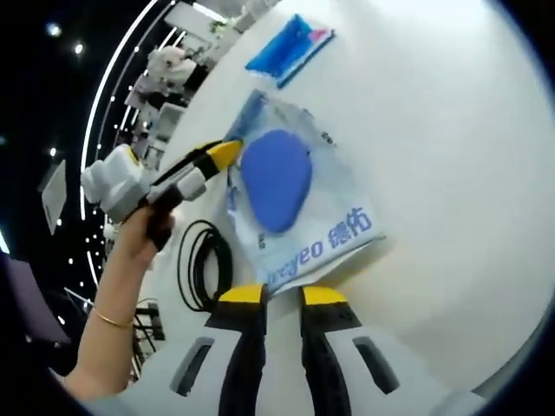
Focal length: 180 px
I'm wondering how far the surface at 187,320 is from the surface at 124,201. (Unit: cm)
23.7 cm
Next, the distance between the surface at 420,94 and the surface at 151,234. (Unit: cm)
29.5 cm
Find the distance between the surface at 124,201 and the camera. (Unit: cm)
13.7 cm
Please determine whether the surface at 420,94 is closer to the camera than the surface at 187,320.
Yes
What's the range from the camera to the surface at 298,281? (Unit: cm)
10.3 cm
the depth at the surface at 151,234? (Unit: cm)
17.6 cm
